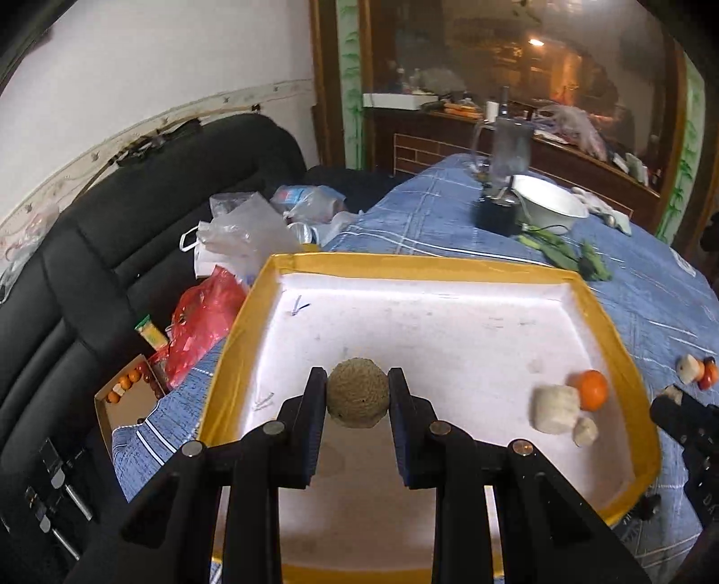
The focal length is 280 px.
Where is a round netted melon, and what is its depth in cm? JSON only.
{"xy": [358, 393], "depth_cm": 10.5}
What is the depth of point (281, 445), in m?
0.071
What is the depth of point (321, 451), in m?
0.157
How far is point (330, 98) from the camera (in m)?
1.022
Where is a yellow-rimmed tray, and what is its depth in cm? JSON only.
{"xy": [404, 262], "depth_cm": 23.3}
